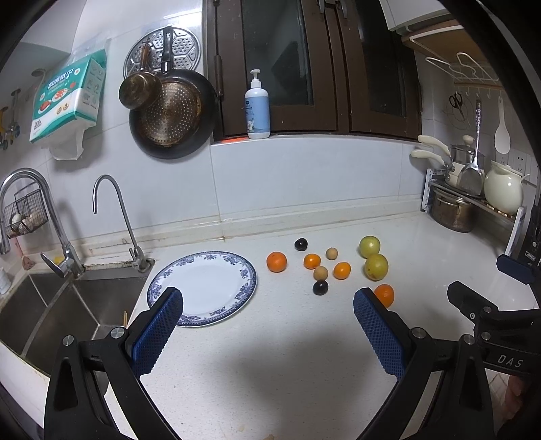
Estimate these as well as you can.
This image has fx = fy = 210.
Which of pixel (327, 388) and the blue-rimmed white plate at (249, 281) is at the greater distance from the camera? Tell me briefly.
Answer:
I think the blue-rimmed white plate at (249, 281).
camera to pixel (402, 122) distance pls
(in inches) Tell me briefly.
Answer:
Maybe 21.8 in.
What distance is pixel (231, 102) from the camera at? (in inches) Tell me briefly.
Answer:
Pixel (231, 102) sits about 18.7 in away.
